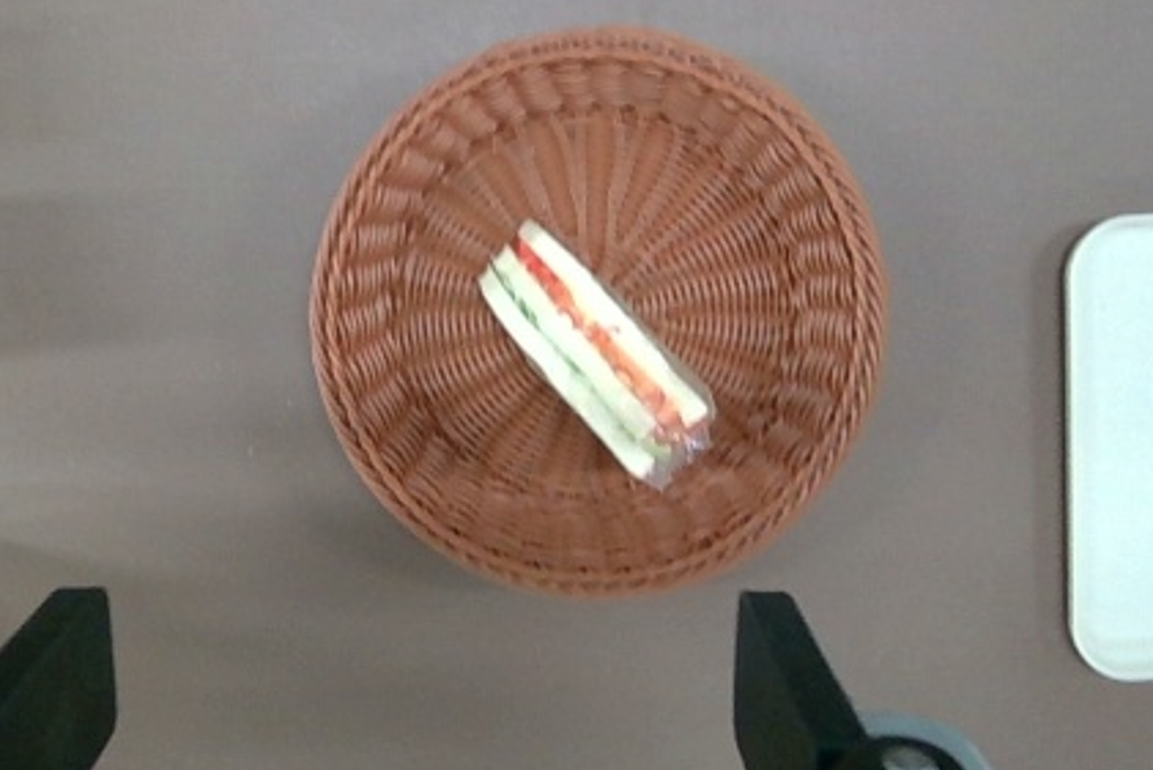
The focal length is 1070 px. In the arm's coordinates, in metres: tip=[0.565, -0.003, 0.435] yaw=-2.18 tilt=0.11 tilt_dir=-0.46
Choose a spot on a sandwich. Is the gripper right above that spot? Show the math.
Sandwich: pixel (595, 352)
Where the gripper would land: (496, 322)
Offset right in the image ~ 0.048 m
Offset up in the image ~ -0.011 m
Image right, in the arm's axes = (cos(yaw), sin(yaw)) = (cos(-2.18), sin(-2.18)) = (-0.572, -0.820)
Image up, in the arm's axes = (-sin(yaw), cos(yaw)) = (0.820, -0.572)
Move = offset right * image right + offset up * image up = 0.048 * (-0.572, -0.820) + (-0.011) * (0.820, -0.572) = (-0.036, -0.033) m
Target = tip + move = (0.565, -0.003) + (-0.036, -0.033) = (0.529, -0.036) m
Length of the move = sqrt((-0.036)**2 + (-0.033)**2) = 0.049 m
Lined up (within 0.02 m)? 0.049 >= 0.02, so no
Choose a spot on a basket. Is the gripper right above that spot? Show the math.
Basket: pixel (423, 168)
Where the gripper would land: (496, 322)
Offset right in the image ~ -0.039 m
Offset up in the image ~ 0.080 m
Image right, in the arm's axes = (cos(yaw), sin(yaw)) = (cos(-2.18), sin(-2.18)) = (-0.572, -0.820)
Image up, in the arm's axes = (-sin(yaw), cos(yaw)) = (0.820, -0.572)
Move = offset right * image right + offset up * image up = -0.039 * (-0.572, -0.820) + 0.080 * (0.820, -0.572) = (0.088, -0.014) m
Target = tip + move = (0.565, -0.003) + (0.088, -0.014) = (0.653, -0.017) m
Length of the move = sqrt(0.088**2 + (-0.014)**2) = 0.089 m
Lined up (within 0.02 m)? 0.089 >= 0.02, so no
